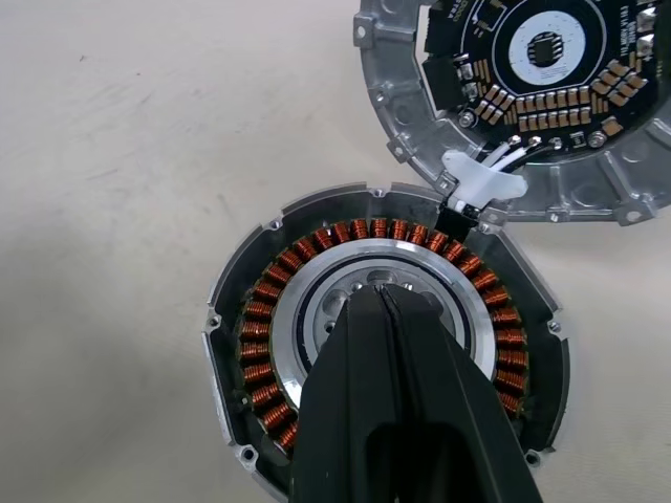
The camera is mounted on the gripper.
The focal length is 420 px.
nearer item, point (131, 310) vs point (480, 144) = point (480, 144)
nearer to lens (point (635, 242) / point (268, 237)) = point (268, 237)
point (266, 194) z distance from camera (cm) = 16.7
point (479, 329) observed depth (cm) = 11.1
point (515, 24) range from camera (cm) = 9.5
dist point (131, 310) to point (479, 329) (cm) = 11.2
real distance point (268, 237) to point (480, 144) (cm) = 6.6
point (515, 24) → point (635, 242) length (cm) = 10.6
